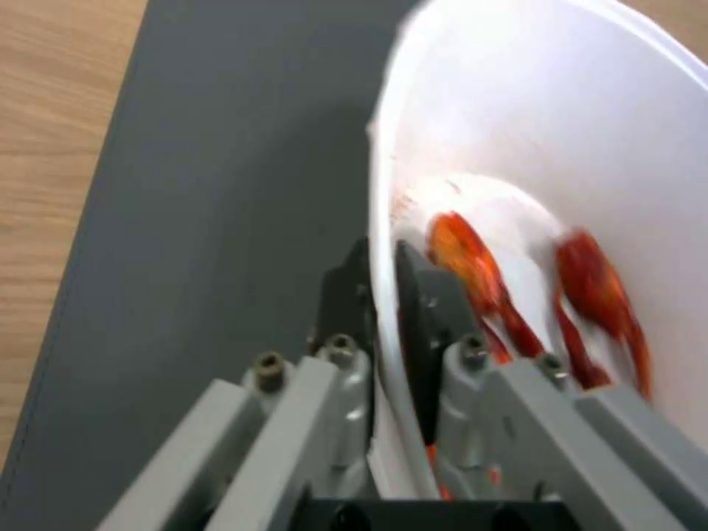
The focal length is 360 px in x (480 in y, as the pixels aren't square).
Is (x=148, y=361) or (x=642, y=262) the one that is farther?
(x=642, y=262)

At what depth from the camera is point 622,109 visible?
0.662 feet

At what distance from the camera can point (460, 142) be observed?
8.59 inches

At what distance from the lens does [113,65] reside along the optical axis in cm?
21.3

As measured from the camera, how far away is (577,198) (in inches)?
8.91

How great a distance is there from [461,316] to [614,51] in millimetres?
174

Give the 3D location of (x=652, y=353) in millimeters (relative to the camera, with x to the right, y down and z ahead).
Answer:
(174, 37, 205)

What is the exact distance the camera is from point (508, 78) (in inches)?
8.02

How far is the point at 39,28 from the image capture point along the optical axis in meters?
0.208

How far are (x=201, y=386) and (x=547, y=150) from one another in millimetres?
223

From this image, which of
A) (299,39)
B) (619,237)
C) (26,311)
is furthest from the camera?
(299,39)

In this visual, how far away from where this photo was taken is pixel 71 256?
16.7 centimetres

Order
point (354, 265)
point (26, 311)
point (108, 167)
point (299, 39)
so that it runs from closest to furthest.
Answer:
point (354, 265)
point (26, 311)
point (108, 167)
point (299, 39)

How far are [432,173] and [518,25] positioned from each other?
0.073 meters

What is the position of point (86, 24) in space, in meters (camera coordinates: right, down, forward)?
(-0.165, -0.114, 0.218)

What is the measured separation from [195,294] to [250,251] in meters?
0.033

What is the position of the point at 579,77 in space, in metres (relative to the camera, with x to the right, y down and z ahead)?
(0.129, -0.083, 0.202)

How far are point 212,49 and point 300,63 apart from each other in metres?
0.060

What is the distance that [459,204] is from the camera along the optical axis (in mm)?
222

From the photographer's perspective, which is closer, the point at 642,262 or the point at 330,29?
the point at 642,262

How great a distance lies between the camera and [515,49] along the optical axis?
19.6 cm

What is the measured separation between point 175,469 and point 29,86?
219 mm

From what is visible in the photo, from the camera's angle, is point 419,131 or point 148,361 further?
point 419,131
